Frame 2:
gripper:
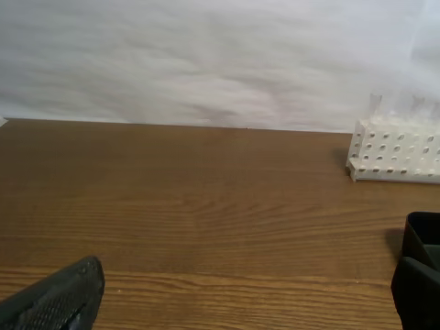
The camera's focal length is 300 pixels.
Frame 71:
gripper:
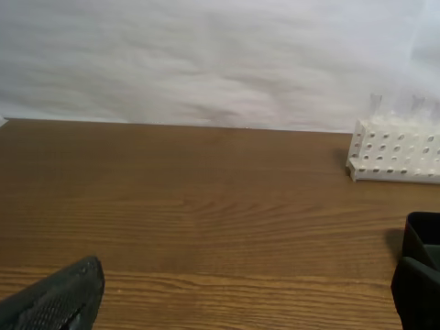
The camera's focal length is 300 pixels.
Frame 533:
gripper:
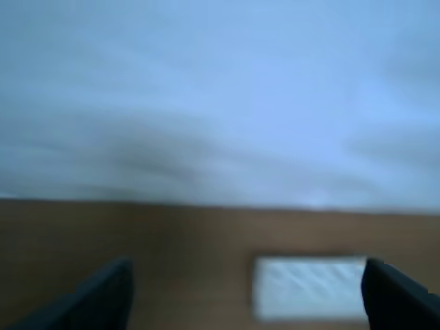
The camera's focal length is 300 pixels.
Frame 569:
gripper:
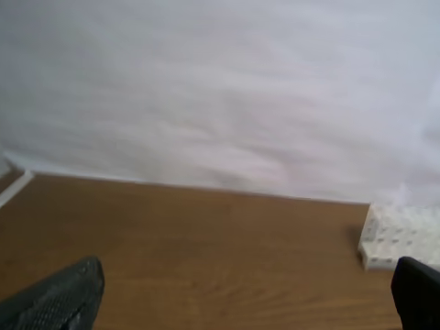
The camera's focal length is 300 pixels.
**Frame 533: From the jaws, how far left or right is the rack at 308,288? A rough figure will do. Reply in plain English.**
Taken left-right from the claw, the rack at 308,288 is located 7 centimeters to the right.

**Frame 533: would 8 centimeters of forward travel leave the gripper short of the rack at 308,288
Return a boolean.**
true

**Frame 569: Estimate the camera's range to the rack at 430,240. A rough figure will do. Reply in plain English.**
The camera is separated from the rack at 430,240 by 44 centimeters.

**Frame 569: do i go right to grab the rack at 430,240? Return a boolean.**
true

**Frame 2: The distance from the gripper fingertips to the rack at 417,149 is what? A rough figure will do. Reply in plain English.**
Straight-line range from the fingertips to the rack at 417,149: 43 centimeters.

